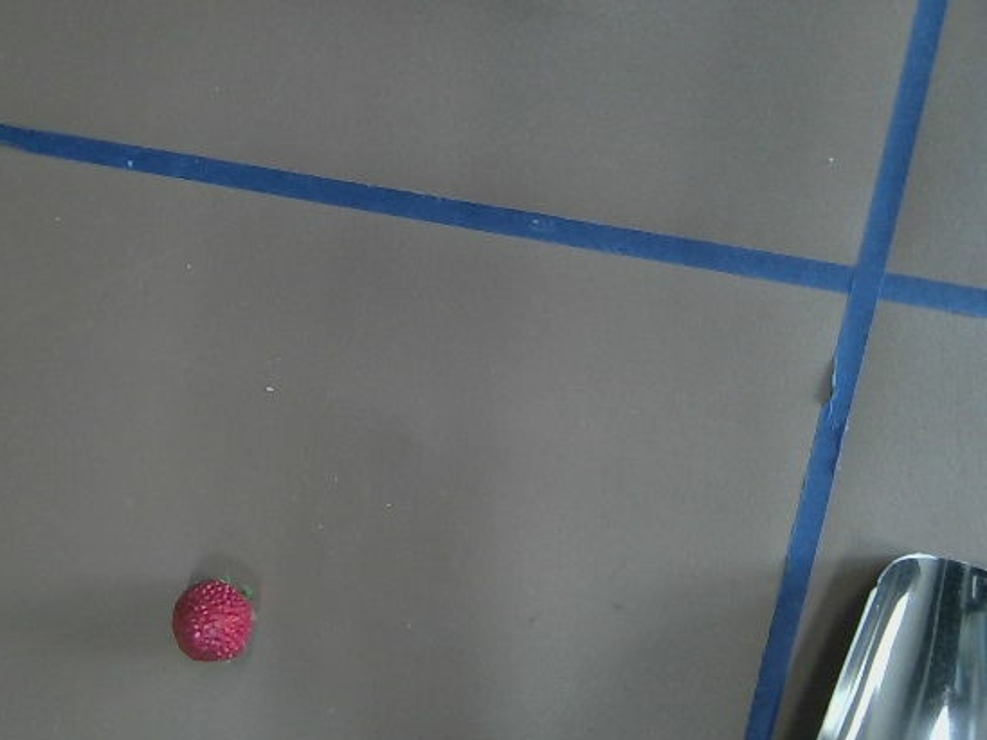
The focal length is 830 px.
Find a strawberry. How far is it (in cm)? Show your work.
Pixel: (213, 611)
Edges: (173, 620), (253, 620)
Apparent size = 253 − 173 = 80 px
Real size ≈ 3.0 cm
Distance from the camera = focal length × real size / apparent size = 830 × 3.0 / 80 = 31.1 cm
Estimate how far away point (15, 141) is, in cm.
34.0
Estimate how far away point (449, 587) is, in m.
0.33
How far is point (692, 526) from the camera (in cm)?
31.7
